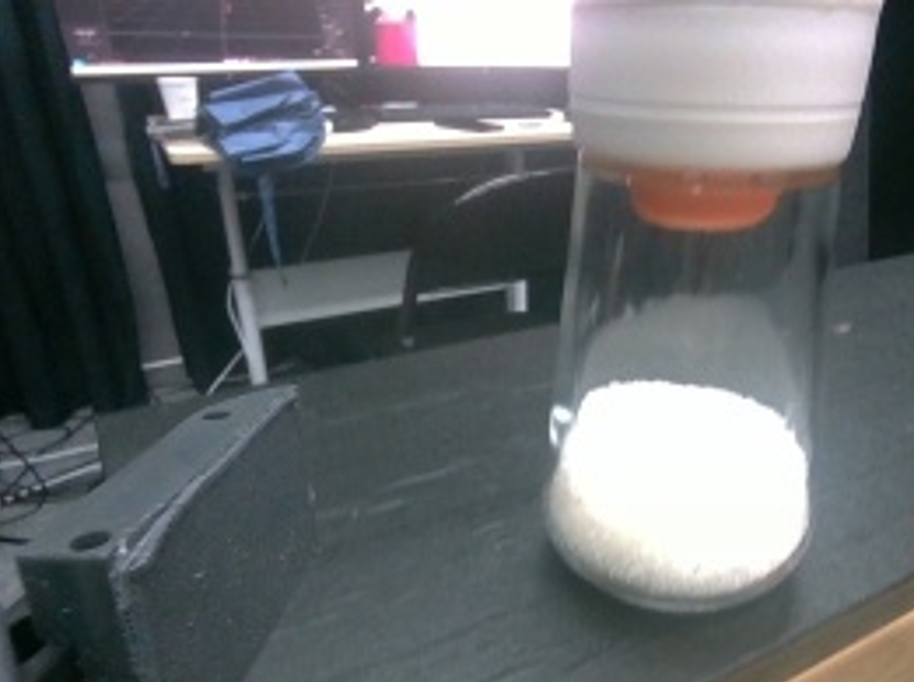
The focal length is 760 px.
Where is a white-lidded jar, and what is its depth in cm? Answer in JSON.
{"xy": [716, 85], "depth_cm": 11.2}
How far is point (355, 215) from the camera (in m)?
1.915
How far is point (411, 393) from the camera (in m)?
0.255
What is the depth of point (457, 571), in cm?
17.1
